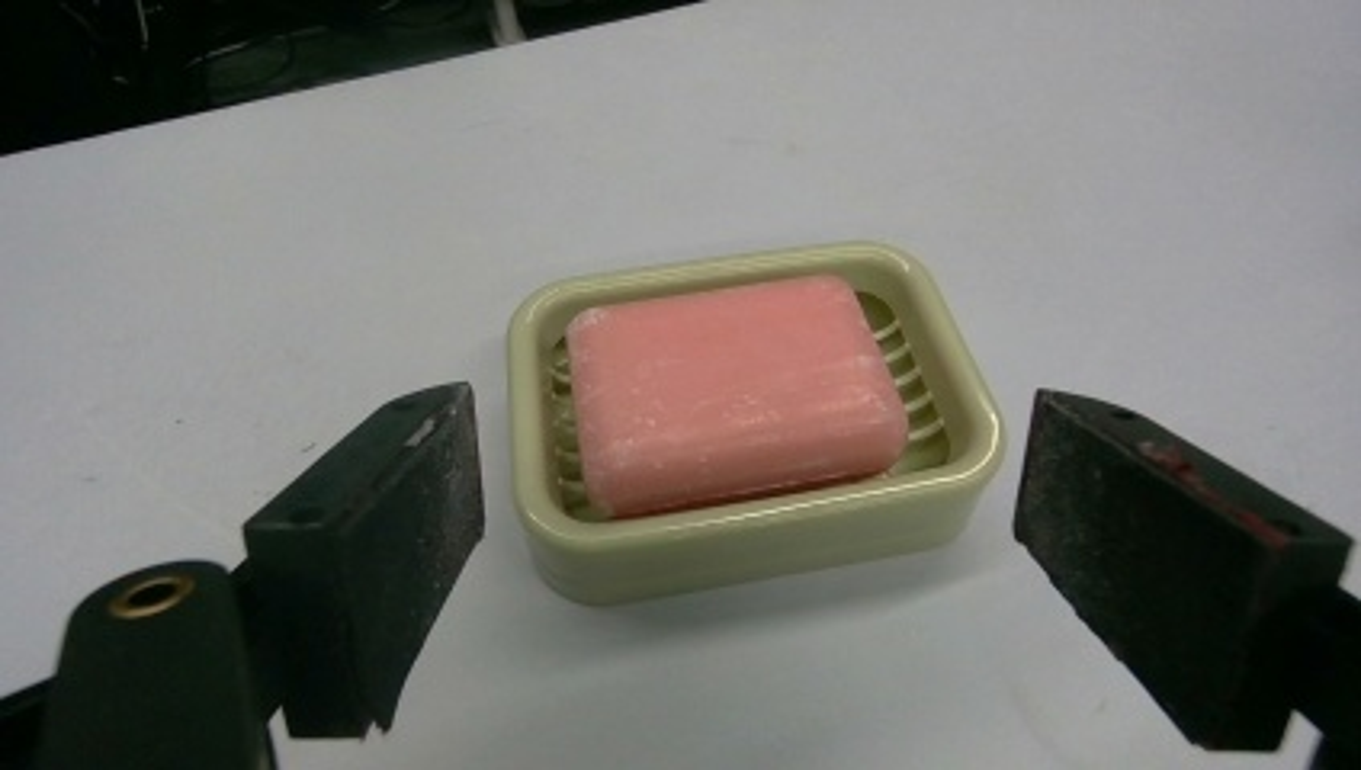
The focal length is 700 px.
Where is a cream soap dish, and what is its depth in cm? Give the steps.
Pixel: (755, 537)
Opposite edges: (511, 454), (982, 376)
Apparent size = sqrt((982 - 511)**2 + (454 - 376)**2) = 477 px
True size ~ 12.0 cm
Depth = focal length * true size / apparent size = 700 * 12.0 / 477 = 17.6 cm
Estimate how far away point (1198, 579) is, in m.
0.069
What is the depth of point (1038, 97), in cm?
30.3
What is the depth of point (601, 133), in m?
0.289
